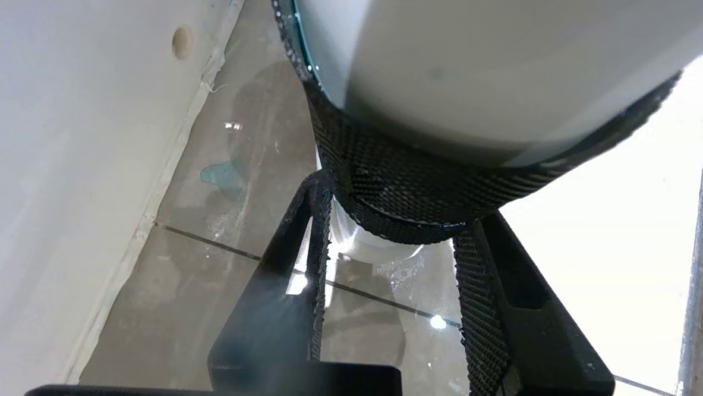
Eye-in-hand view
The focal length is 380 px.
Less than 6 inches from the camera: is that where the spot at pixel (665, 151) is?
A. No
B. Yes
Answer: A. No
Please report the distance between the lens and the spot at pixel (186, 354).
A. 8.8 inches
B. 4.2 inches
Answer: A. 8.8 inches
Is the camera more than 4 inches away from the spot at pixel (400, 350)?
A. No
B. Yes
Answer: B. Yes
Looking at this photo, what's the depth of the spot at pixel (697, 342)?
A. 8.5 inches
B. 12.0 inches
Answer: A. 8.5 inches
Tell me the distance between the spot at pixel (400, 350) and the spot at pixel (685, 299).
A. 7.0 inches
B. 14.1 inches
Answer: A. 7.0 inches
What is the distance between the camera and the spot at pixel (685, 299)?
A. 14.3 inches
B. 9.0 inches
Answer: B. 9.0 inches
